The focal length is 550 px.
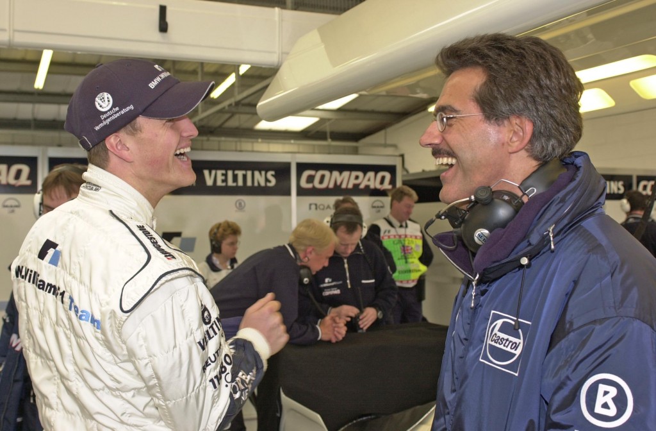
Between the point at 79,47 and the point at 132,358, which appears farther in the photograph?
the point at 79,47

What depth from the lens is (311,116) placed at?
9391mm

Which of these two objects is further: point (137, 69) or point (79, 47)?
point (79, 47)

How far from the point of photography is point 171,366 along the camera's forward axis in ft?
3.29

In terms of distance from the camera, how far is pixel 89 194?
1.19 meters

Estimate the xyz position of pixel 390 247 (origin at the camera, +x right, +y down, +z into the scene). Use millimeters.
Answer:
(600, 311, 5254)

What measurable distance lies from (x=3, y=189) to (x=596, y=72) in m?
4.47

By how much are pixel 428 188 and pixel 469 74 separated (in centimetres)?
508

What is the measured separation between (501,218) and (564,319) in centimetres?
23

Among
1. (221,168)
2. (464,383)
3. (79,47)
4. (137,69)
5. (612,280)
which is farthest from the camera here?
(221,168)

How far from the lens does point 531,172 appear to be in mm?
1080

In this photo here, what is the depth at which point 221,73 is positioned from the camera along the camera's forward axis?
9.00 m

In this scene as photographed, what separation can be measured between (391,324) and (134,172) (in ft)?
8.26

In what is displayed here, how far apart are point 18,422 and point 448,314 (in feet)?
15.8

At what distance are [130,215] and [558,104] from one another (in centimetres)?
89

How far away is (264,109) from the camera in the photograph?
2.64 meters

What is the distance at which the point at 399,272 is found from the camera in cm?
518

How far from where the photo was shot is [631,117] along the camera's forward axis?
720cm

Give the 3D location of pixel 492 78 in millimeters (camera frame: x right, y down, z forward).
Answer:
(329, -274, 1095)

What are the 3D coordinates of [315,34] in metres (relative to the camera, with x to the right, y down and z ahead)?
(-0.05, -0.78, 2.37)

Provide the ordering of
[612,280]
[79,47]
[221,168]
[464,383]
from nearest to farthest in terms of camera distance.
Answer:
1. [612,280]
2. [464,383]
3. [79,47]
4. [221,168]

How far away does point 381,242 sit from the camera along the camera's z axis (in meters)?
4.88

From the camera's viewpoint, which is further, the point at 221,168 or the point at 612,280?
the point at 221,168
